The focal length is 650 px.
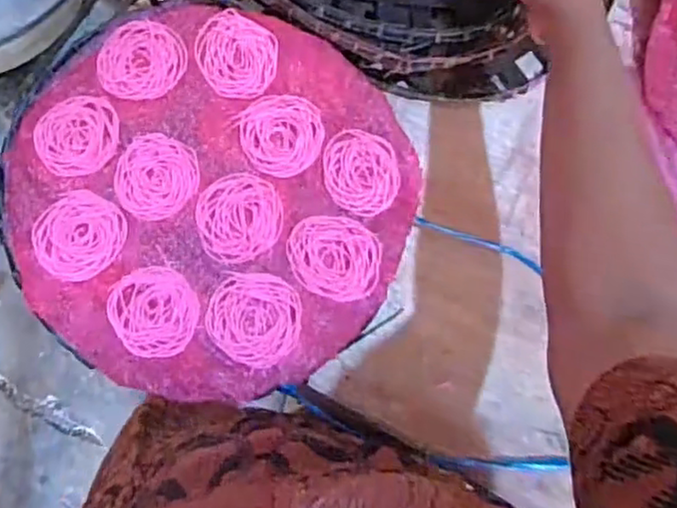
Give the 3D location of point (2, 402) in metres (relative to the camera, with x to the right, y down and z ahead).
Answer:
(-0.758, 0.337, 1.401)

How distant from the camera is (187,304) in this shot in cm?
54.5

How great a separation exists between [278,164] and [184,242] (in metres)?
0.112

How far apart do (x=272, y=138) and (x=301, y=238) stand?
0.096 m

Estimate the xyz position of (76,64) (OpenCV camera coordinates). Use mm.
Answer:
(-241, -174, 545)

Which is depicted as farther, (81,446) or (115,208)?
(81,446)

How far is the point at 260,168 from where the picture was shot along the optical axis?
0.582 meters

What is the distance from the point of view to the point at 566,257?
49.2cm

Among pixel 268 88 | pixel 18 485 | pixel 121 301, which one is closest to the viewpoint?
pixel 121 301

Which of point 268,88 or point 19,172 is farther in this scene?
point 268,88

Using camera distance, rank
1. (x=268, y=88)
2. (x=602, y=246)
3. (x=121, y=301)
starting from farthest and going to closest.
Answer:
(x=268, y=88) → (x=121, y=301) → (x=602, y=246)

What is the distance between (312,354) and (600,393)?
23.5cm

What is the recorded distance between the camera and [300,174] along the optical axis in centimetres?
59.1

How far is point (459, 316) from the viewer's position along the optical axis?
63.2 cm

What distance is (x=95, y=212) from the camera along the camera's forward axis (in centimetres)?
53.3

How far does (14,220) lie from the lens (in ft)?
1.686

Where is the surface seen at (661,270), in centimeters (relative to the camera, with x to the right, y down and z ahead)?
(19.9, 0.6, 46.4)

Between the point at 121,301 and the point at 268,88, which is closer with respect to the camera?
the point at 121,301

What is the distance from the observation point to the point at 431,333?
0.627m

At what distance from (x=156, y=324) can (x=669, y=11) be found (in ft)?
1.943

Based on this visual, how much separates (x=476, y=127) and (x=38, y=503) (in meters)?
1.258

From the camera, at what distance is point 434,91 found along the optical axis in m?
0.655

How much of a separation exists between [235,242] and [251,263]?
2.3cm
